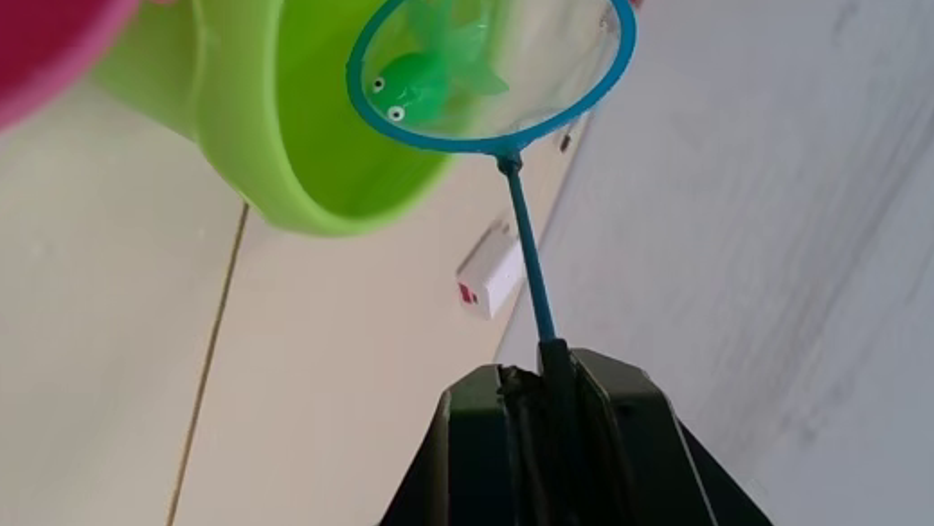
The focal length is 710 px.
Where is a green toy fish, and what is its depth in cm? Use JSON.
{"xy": [414, 85], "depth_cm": 16.7}
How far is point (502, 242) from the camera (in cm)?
48.1
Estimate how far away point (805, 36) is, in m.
0.53
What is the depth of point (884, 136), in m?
0.53
